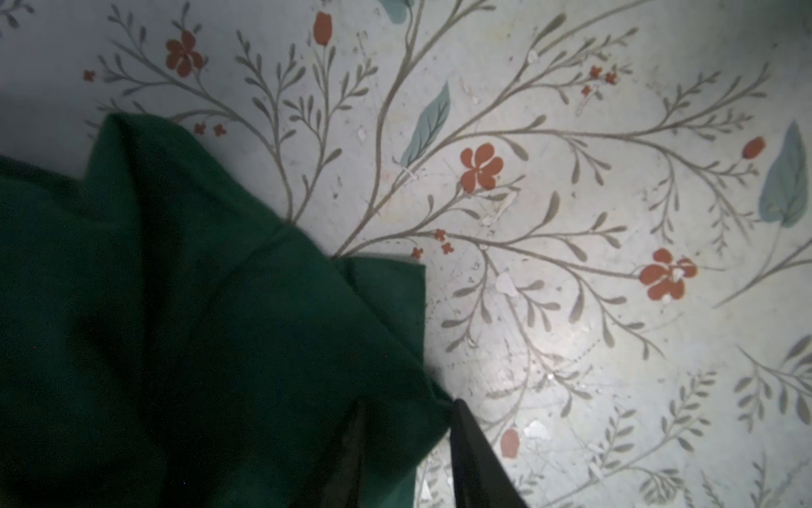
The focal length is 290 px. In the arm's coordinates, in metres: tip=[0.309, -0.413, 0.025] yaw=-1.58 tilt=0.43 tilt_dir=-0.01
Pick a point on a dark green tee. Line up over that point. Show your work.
Dark green tee: at (196, 346)
Where the gripper would land: (404, 419)
Offset right in the image ~ -0.062 m
Offset up in the image ~ 0.026 m
Image right, in the arm's axes = (cos(yaw), sin(yaw)) = (cos(-1.58), sin(-1.58)) = (-0.009, -1.000)
Image up, in the arm's axes = (-sin(yaw), cos(yaw)) = (1.000, -0.009)
Move = offset right * image right + offset up * image up = -0.062 * (-0.009, -1.000) + 0.026 * (1.000, -0.009) = (0.027, 0.062) m
New position = tip + move = (0.309, -0.413) + (0.027, 0.062) = (0.336, -0.351) m
Length of the move = sqrt(0.027**2 + 0.062**2) = 0.068 m
Lined up already (within 0.02 m)? 0.068 >= 0.02, so no
